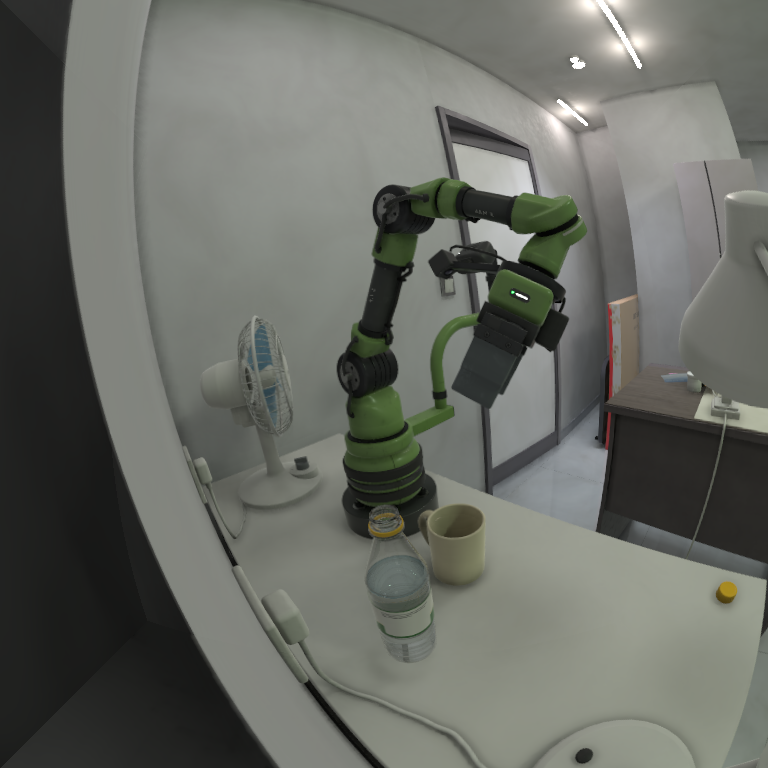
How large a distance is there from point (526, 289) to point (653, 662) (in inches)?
16.86

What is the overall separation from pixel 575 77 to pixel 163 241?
8.562ft

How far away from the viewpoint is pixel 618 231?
246.3cm

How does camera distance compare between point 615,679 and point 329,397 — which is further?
point 329,397

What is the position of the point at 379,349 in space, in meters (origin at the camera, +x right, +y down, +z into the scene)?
(-0.007, -0.052, 0.530)

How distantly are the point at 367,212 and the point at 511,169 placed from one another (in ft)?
3.984

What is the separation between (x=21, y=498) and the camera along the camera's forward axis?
104 mm

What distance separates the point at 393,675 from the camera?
30.1 cm

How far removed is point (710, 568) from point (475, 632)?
0.356 m

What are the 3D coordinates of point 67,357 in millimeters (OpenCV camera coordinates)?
(-331, -28, 260)

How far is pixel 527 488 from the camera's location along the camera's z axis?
1.892 m

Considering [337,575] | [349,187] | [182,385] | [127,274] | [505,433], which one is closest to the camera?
[127,274]

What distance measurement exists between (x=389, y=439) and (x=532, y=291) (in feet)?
1.127

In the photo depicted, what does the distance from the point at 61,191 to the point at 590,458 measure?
2.617 metres

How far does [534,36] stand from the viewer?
1098mm

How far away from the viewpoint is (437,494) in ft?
2.016

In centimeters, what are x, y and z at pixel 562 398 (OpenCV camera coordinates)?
(128.3, 10.4, 229.5)

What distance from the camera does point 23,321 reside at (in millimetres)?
153

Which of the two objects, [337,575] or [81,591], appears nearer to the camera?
[81,591]

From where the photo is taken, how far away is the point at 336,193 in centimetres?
107.7

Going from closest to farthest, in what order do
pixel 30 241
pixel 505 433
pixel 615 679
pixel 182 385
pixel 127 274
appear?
pixel 127 274 → pixel 30 241 → pixel 615 679 → pixel 182 385 → pixel 505 433

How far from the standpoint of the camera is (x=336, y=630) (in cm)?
37.7
